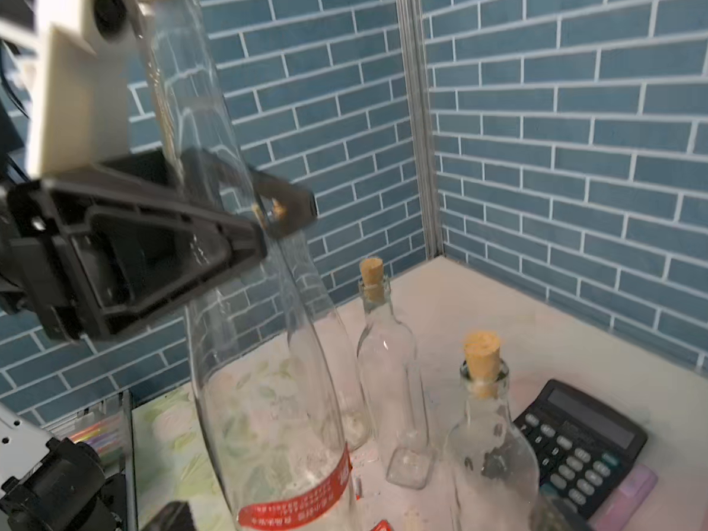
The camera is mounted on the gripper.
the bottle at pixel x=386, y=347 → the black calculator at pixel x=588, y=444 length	26.9 cm
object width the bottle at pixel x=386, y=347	6.1 cm
